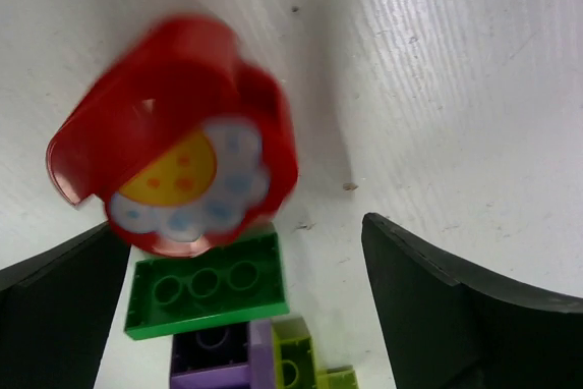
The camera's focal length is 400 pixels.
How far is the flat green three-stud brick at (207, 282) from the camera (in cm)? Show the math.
Physical size: about 6.1 cm
Endpoints: (130, 296), (283, 269)
Apparent size = sqrt((283 - 130)^2 + (296 - 269)^2) = 155 px
Depth = focal length * physical size / apparent size = 400 * 6.1 / 155 = 15.7 cm
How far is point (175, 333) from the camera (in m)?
0.153
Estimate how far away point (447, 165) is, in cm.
15.4
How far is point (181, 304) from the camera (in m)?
0.152
